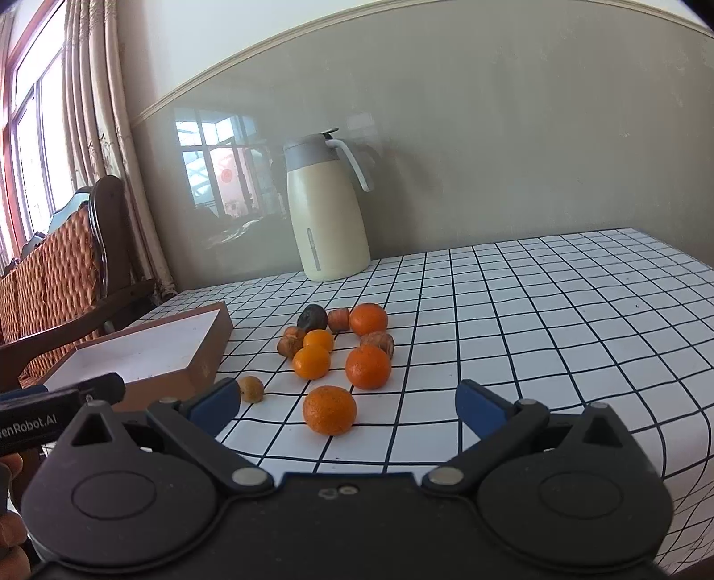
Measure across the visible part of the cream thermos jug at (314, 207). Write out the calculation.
Actual span ≈ 12.6 cm
Edge pixels: (290, 213), (356, 199)
Span in the image = √((356 - 290)² + (213 - 199)²) = 67 px
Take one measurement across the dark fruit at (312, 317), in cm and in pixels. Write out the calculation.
Actual span ≈ 3.9 cm
Edge pixels: (297, 320), (327, 315)
Span in the image = √((327 - 297)² + (320 - 315)²) = 30 px
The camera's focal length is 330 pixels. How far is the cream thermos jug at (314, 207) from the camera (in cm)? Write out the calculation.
Depth = focal length × actual span / span in the image = 330 × 12.6 / 67 = 62.1 cm
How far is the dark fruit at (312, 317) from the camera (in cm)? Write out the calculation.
Depth = focal length × actual span / span in the image = 330 × 3.9 / 30 = 42.9 cm
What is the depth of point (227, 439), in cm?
25.4
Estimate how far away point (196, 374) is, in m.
0.309
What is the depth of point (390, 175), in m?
0.650
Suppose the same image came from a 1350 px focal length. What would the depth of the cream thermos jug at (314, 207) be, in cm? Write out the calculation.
Depth = focal length × actual span / span in the image = 1350 × 12.6 / 67 = 253.9 cm
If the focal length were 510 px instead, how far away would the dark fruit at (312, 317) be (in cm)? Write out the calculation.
Depth = focal length × actual span / span in the image = 510 × 3.9 / 30 = 66.3 cm
